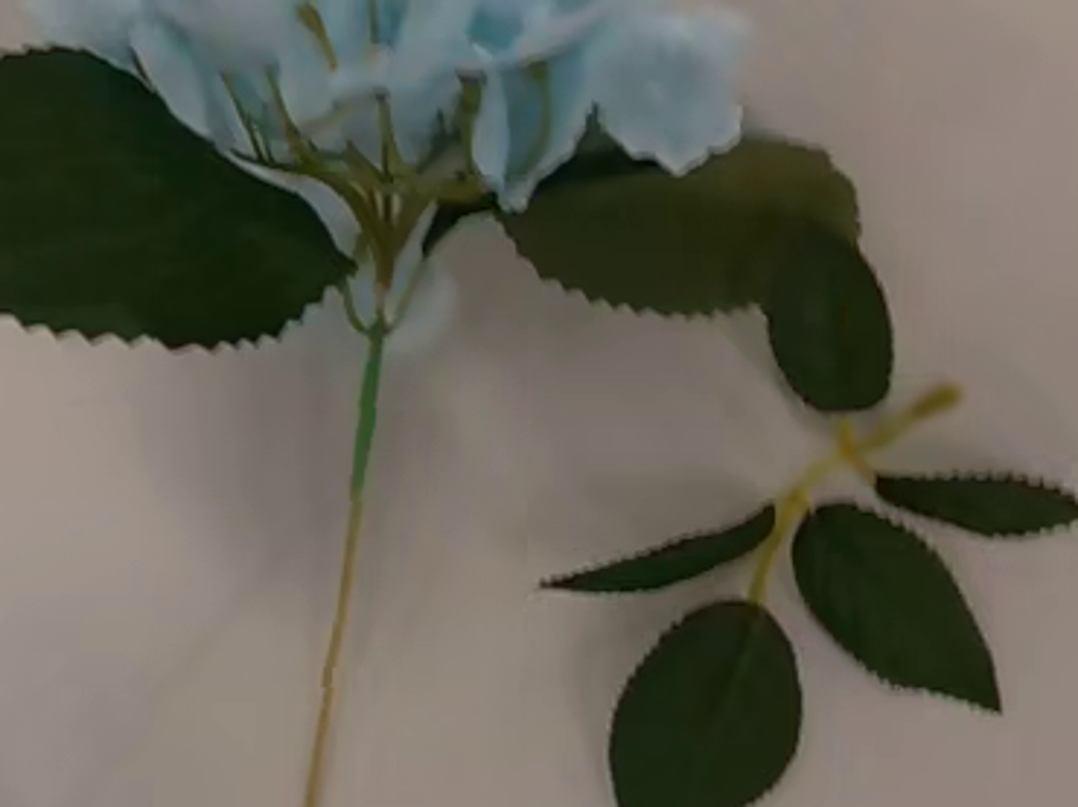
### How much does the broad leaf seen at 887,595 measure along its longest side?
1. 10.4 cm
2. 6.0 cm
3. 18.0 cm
2

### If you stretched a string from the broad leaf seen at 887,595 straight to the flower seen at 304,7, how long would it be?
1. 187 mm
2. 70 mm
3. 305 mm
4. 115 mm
1

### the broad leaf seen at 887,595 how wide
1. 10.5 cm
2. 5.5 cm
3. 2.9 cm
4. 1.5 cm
3

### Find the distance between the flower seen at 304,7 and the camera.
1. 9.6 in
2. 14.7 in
1

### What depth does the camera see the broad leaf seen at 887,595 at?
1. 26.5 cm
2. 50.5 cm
1

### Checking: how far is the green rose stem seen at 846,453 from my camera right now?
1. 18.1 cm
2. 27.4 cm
2

